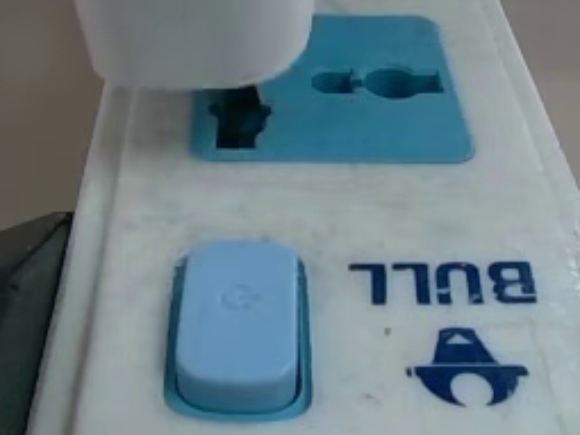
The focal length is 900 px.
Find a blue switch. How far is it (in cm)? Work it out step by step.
Pixel: (242, 317)
Edges: (171, 330), (305, 330)
Apparent size = 305 − 171 = 134 px
Real size ≈ 1.2 cm
Distance from the camera = focal length × real size ÷ apparent size = 900 × 1.2 ÷ 134 = 8.1 cm
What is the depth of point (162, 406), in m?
0.078
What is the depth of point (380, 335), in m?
0.085
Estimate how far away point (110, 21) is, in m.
0.087
